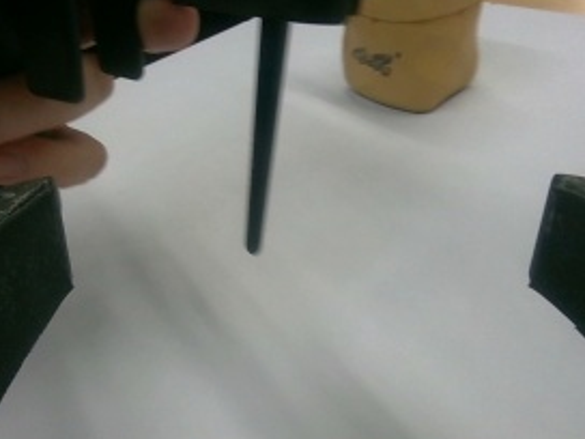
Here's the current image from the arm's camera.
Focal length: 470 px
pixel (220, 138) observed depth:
311 mm
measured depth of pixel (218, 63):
409 mm
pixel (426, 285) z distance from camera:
195 mm
